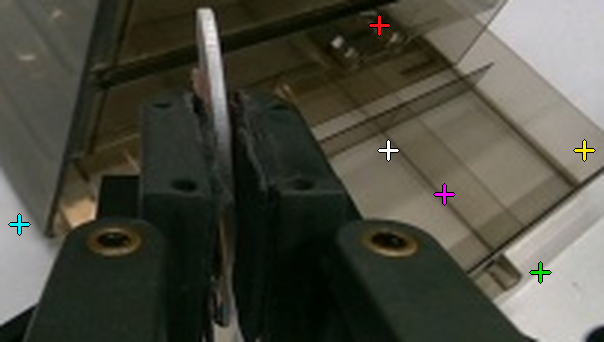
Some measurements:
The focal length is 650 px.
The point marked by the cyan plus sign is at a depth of 19.1 centimeters.
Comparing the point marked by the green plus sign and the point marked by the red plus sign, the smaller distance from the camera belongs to the point marked by the red plus sign.
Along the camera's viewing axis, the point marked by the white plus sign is 28.7 centimeters out.
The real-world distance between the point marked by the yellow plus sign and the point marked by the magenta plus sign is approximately 7.7 centimeters.
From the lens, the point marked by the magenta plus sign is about 28.3 centimeters away.
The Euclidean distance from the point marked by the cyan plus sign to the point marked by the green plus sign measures 20.0 centimeters.
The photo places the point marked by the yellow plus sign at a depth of 31.8 centimeters.
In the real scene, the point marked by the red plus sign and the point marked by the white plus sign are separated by 6.5 centimeters, point to point.
